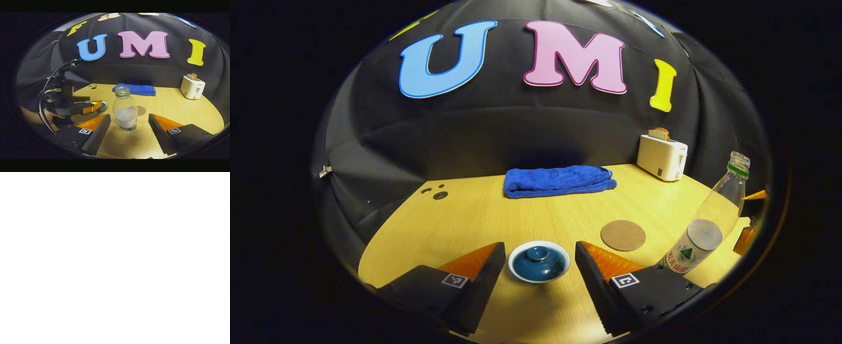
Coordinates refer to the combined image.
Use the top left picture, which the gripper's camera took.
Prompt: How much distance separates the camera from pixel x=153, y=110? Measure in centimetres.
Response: 33.3 cm

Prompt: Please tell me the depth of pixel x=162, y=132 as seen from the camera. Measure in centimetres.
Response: 6.7 cm

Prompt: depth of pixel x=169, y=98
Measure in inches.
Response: 15.7 in

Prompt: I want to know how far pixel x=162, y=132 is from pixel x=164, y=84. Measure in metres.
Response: 0.621 m

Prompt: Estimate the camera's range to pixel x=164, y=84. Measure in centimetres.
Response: 55.9 cm

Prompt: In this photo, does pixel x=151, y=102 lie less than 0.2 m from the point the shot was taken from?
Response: No

